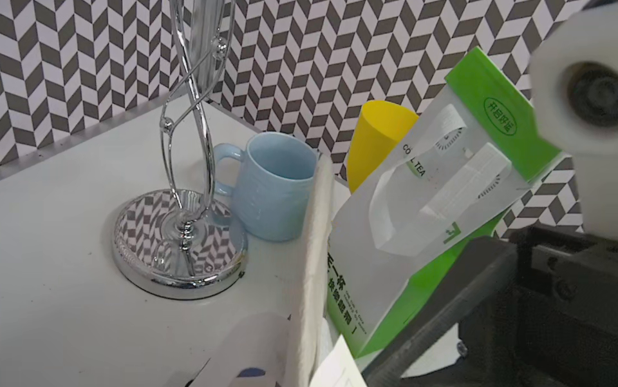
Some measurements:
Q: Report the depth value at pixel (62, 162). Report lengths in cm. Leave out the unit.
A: 53
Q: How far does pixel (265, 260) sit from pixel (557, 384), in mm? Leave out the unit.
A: 379
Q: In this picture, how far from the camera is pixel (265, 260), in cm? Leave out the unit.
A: 51
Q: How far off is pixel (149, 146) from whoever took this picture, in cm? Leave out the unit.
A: 61
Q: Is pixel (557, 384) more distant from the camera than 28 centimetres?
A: no
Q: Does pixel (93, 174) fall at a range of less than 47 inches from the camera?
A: yes
